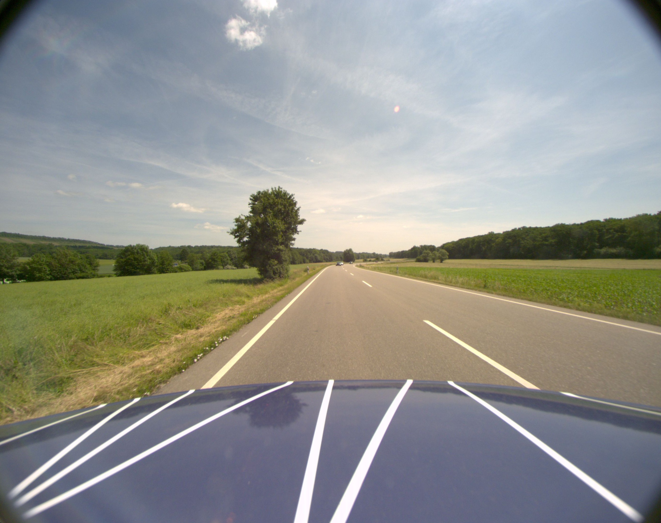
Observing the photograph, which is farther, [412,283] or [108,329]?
[412,283]

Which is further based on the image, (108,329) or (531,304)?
(531,304)

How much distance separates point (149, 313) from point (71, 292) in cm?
1586

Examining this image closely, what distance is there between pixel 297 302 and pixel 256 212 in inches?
665

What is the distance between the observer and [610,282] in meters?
29.6

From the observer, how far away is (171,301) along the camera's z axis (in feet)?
37.5

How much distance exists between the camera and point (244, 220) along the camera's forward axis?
21.0 m

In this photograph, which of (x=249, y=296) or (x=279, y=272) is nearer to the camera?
(x=249, y=296)

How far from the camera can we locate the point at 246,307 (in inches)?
396

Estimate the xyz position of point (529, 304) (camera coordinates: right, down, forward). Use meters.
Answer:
(7.01, 1.44, 8.23)

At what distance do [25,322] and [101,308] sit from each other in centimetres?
241

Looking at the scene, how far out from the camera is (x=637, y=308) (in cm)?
1222

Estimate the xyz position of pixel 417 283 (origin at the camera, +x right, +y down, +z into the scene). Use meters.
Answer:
(5.90, 1.36, 16.06)

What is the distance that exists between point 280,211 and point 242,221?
3499mm

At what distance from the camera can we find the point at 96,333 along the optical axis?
6405 mm

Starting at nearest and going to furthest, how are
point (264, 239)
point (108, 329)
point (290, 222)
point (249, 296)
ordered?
point (108, 329) < point (249, 296) < point (264, 239) < point (290, 222)

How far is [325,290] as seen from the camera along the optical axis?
42.8 feet

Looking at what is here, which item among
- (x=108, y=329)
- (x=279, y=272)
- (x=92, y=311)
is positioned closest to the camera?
(x=108, y=329)

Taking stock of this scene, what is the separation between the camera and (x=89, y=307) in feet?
31.7

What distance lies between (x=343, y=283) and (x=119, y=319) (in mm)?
12155

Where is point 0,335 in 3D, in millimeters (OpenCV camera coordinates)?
(-9176, 1971, 6423)

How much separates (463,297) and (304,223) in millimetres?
20884

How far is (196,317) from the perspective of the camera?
7.50m
